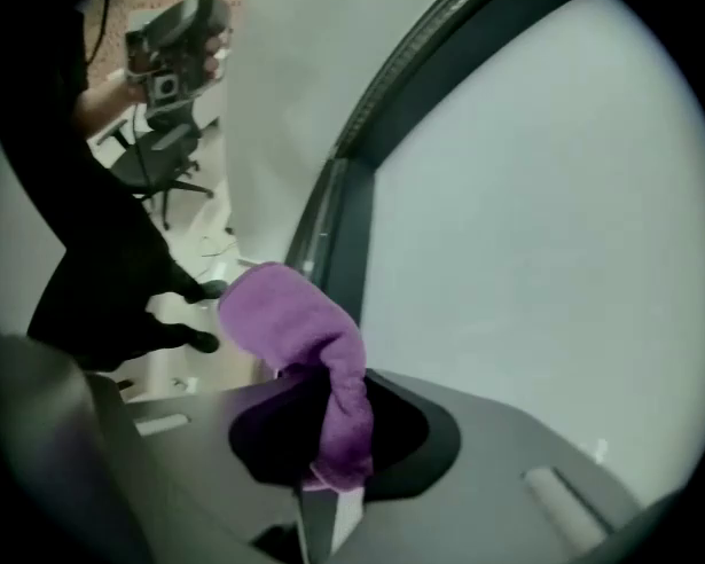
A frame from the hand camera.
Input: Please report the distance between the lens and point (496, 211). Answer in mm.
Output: About 97 mm.
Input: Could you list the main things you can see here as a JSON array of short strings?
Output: ["purple cloth", "black robotic hand or gripper", "gray gripper part", "office chair", "person's hand holding a device", "large pale panel with a dark frame"]
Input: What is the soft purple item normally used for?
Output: Wiping and cleaning surfaces
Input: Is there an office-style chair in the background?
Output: Yes, there is.
